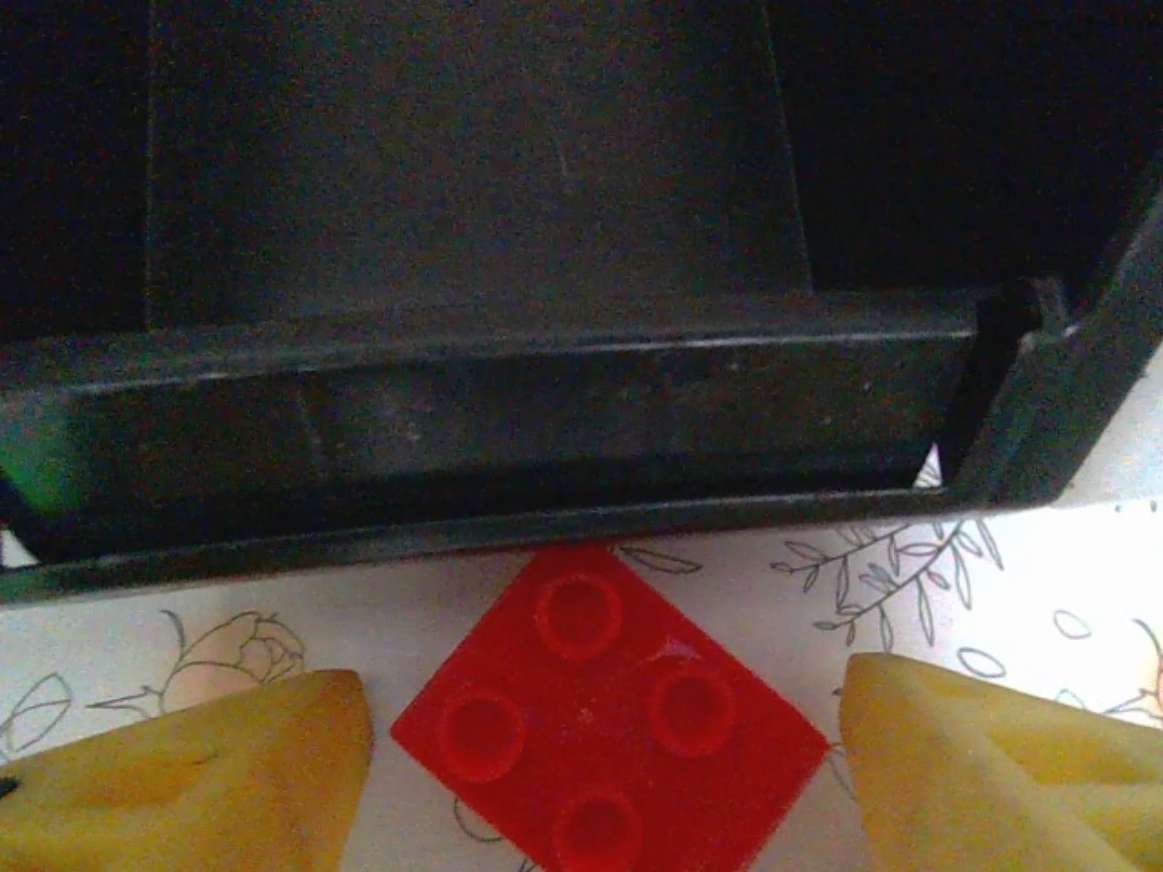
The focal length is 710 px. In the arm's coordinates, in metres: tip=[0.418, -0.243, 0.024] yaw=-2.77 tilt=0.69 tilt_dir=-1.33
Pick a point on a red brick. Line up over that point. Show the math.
Red brick: pixel (609, 711)
Spot straight below the gripper: (601, 696)
Error right in the picture ≈ -0.001 m
Error up in the picture ≈ 0.000 m
Picture right, in the arm's axes = (cos(yaw), sin(yaw)) = (cos(-2.77), sin(-2.77)) = (-0.932, -0.363)
Picture up, in the arm's axes = (-sin(yaw), cos(yaw)) = (0.363, -0.932)
Move = error right × picture right + error up × picture up = -0.001 × (-0.932, -0.363) + 0.000 × (0.363, -0.932) = (0.001, 0.000) m
New position = tip + move = (0.418, -0.243) + (0.001, 0.000) = (0.419, -0.243) m
Length of the move = √(0.001² + 0.000²) = 0.001 m
Lined up before moving (within 0.02 m)? 0.001 < 0.02, so yes
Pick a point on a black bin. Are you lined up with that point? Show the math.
Black bin: pixel (511, 409)
Spot straight below the gripper: (601, 696)
Error right in the picture ≈ -0.012 m
Error up in the picture ≈ 0.028 m
Picture right, in the arm's axes = (cos(yaw), sin(yaw)) = (cos(-2.77), sin(-2.77)) = (-0.932, -0.363)
Picture up, in the arm's axes = (-sin(yaw), cos(yaw)) = (0.363, -0.932)
Move = error right × picture right + error up × picture up = -0.012 × (-0.932, -0.363) + 0.028 × (0.363, -0.932) = (0.021, -0.022) m
New position = tip + move = (0.418, -0.243) + (0.021, -0.022) = (0.439, -0.265) m
Length of the move = √(0.021² + (-0.022)²) = 0.030 m
Lined up (within 0.02 m)? 0.030 ≥ 0.02, so no
